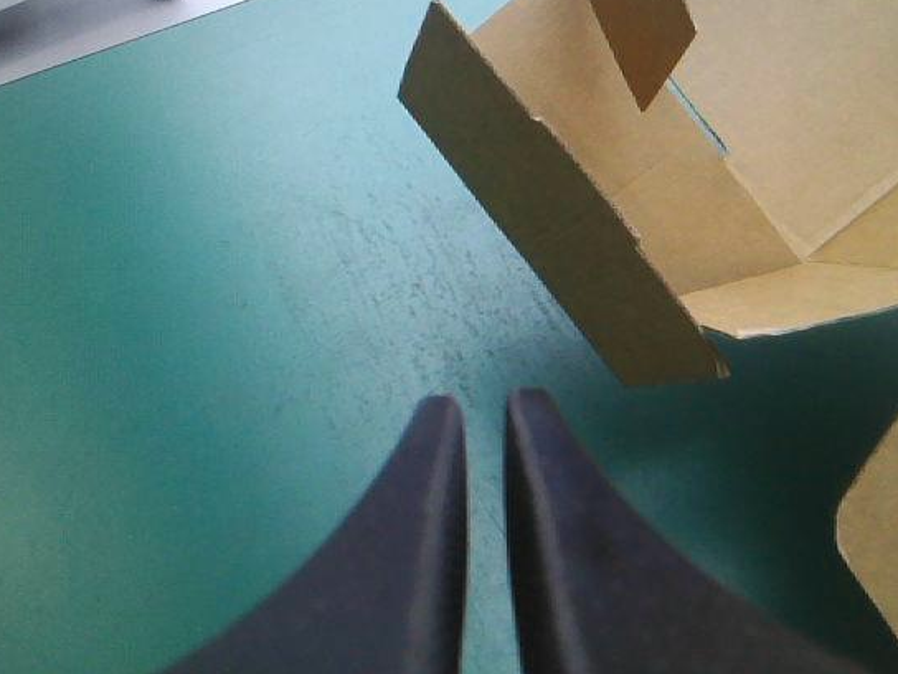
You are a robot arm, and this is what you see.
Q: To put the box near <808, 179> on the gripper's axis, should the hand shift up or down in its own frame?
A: Down.
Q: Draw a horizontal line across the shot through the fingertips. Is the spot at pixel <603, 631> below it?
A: Yes.
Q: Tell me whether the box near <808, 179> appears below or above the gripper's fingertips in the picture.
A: Above.
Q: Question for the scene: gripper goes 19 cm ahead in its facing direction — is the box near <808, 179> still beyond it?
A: Yes.
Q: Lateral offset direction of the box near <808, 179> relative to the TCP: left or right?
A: Right.
